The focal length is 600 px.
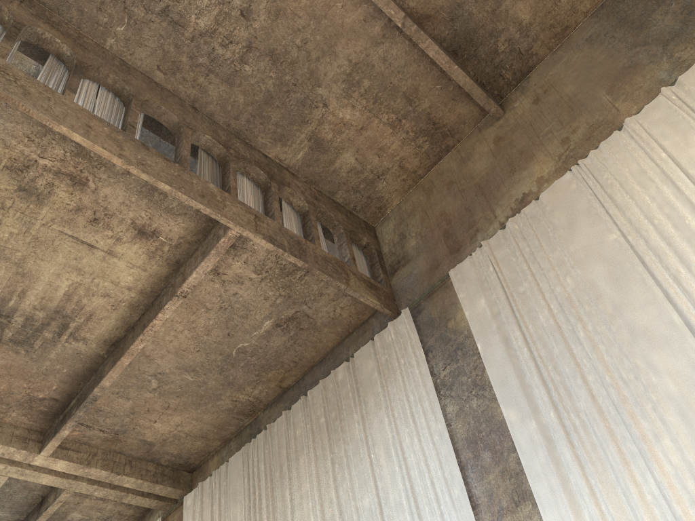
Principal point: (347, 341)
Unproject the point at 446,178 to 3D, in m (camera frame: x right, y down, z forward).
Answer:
(1.93, -3.15, 11.57)

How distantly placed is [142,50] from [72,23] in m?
1.04

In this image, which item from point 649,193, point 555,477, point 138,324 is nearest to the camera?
point 555,477

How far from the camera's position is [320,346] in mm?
12182

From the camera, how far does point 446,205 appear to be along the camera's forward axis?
11255 mm

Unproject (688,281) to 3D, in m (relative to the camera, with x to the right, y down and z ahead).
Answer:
(3.98, -0.69, 6.97)

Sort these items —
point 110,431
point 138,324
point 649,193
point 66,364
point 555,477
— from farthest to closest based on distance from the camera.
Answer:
1. point 110,431
2. point 66,364
3. point 138,324
4. point 649,193
5. point 555,477

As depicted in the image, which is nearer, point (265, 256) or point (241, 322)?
point (265, 256)

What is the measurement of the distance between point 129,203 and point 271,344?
157 inches

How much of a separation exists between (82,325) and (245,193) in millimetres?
3811

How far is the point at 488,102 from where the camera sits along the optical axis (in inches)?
423

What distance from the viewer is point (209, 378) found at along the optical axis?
12.4 m

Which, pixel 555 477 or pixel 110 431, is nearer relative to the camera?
pixel 555 477

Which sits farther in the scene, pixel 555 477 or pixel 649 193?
pixel 649 193

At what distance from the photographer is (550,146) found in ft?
32.1

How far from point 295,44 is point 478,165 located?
3.84 metres

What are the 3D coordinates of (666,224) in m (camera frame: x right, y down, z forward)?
(4.00, -1.46, 7.48)

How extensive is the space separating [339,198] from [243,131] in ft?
7.73

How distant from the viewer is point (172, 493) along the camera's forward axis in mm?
14504

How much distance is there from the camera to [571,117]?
9.65m

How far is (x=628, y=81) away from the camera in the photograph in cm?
904

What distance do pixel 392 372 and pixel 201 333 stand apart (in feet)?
12.4

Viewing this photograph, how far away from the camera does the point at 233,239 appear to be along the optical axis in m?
9.24
